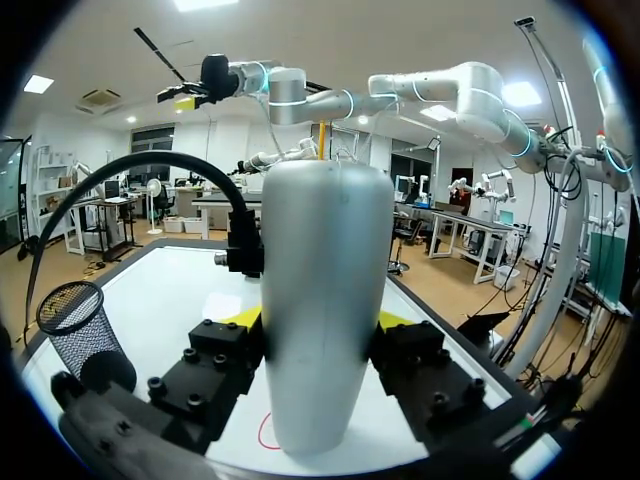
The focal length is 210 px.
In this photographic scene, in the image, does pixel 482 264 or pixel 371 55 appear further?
pixel 482 264

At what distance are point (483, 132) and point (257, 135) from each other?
16.897 ft

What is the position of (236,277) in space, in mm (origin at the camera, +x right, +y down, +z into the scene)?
(-162, 85, 383)

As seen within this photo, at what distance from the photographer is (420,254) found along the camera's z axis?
3.277 m

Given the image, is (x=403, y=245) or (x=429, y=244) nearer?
(x=429, y=244)

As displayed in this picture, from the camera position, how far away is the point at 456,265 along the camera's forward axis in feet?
9.199

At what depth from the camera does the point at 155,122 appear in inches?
142.67

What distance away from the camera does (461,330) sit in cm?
75.8

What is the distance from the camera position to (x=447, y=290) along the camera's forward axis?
1.989 metres

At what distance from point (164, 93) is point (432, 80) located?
2.098 ft

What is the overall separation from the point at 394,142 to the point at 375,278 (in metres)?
5.743

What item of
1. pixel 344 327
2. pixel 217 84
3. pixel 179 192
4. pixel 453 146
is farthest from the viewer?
pixel 453 146

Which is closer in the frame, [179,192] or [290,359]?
[290,359]

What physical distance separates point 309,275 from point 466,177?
21.390ft

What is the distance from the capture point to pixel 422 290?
1.996 meters

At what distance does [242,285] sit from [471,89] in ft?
2.083

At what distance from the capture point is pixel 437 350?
6.6cm

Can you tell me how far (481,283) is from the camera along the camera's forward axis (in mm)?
2152

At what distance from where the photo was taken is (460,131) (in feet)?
12.015

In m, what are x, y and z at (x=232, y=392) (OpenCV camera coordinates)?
(-0.032, 0.058, 0.056)

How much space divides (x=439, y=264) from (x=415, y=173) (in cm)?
321.6

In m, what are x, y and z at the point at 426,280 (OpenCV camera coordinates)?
(1.276, 0.561, 2.254)

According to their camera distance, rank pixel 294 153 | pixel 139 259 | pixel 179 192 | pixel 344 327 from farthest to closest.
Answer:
pixel 179 192 → pixel 294 153 → pixel 139 259 → pixel 344 327
